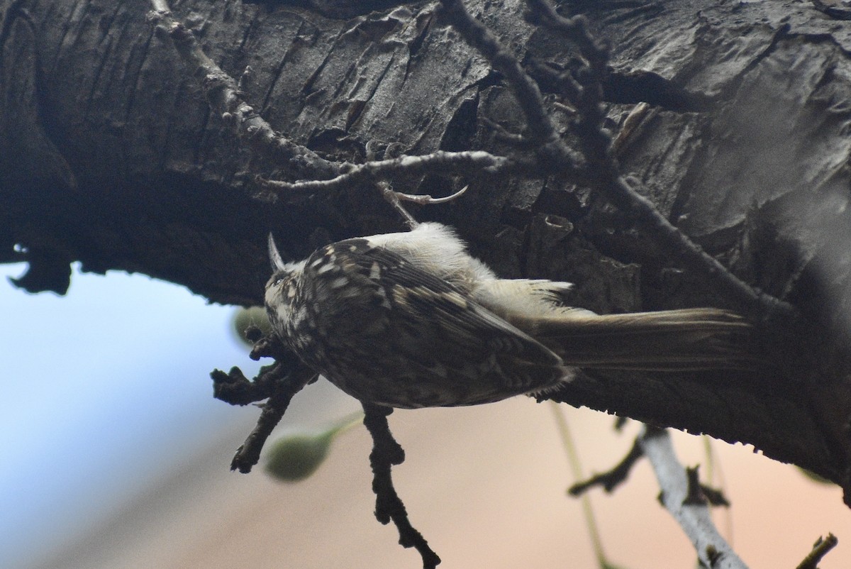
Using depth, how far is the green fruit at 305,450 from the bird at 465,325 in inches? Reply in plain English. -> The green fruit at 305,450 and the bird at 465,325 sit about 3.0 in from each other.
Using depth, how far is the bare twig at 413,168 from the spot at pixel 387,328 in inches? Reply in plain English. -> The bare twig at 413,168 and the spot at pixel 387,328 sit about 1.8 in from each other.
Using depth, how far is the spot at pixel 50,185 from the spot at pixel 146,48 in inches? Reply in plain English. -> The spot at pixel 50,185 and the spot at pixel 146,48 sit about 2.3 in from each other.
